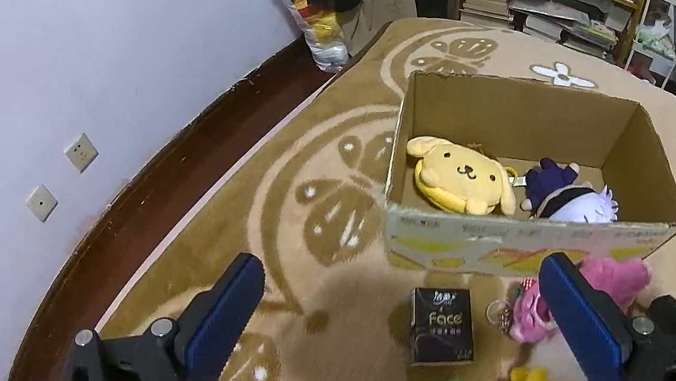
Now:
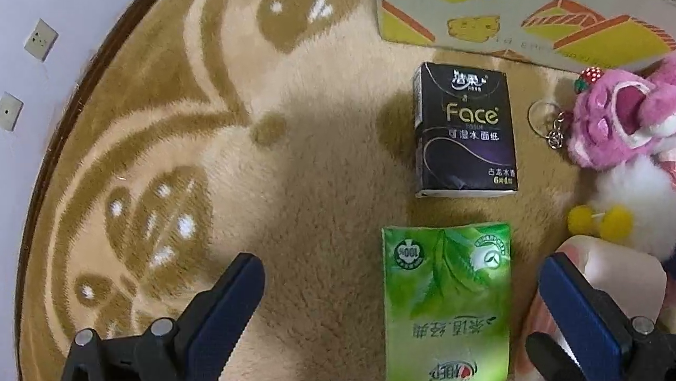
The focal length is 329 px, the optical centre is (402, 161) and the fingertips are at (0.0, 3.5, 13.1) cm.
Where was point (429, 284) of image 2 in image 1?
out of view
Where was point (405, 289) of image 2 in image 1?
out of view
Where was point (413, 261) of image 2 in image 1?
out of view
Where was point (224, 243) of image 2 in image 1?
out of view
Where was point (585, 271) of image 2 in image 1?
out of view
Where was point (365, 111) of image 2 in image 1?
[380, 314]
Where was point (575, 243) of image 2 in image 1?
out of view
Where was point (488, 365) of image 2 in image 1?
out of view
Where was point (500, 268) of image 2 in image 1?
out of view
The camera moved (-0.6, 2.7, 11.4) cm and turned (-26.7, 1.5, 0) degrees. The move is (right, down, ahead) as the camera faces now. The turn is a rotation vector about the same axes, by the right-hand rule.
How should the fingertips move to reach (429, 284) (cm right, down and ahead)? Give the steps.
In image 1: out of view, so can't triangulate
Depth ≈ 12.2 cm
Right of the camera ≈ 1.1 cm
Down from the camera ≈ 4.8 cm
From the fingertips = (right, down, depth) − fingertips = (1.1, 4.8, 12.2) − (0.0, 3.5, 13.1) = (1.1, 1.3, -0.9) cm
Between the fingers? maybe
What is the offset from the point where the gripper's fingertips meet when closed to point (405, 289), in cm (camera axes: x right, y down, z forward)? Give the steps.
In image 1: out of view, so can't triangulate
Depth ≈ 12.2 cm
Right of the camera ≈ 0.1 cm
Down from the camera ≈ 5.0 cm
From the fingertips = (right, down, depth) − fingertips = (0.1, 5.0, 12.2) − (0.0, 3.5, 13.1) = (0.1, 1.5, -0.9) cm
Between the fingers? maybe
